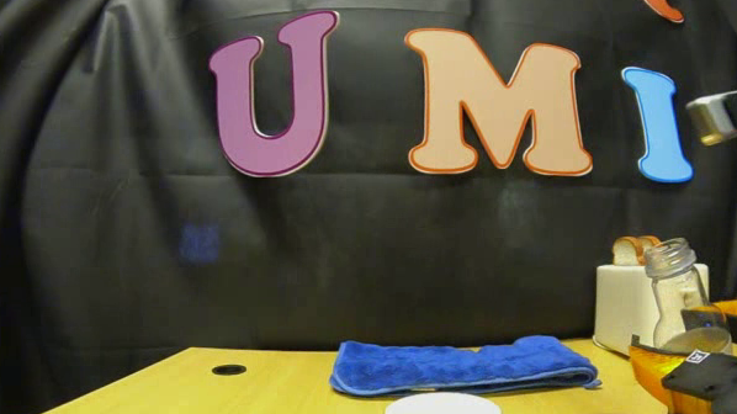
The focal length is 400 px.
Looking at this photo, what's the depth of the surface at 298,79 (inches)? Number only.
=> 22.7
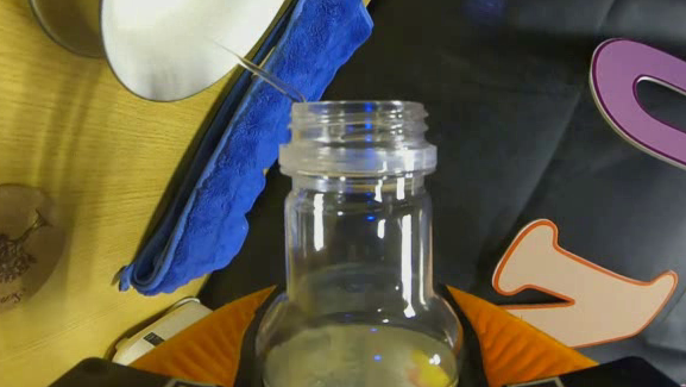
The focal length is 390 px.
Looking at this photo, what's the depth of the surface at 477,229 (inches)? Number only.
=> 19.2
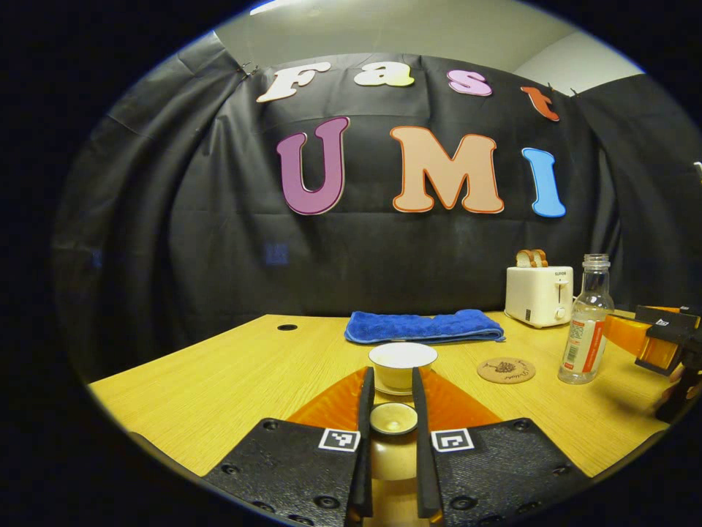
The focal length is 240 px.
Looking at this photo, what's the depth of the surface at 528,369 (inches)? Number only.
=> 9.1
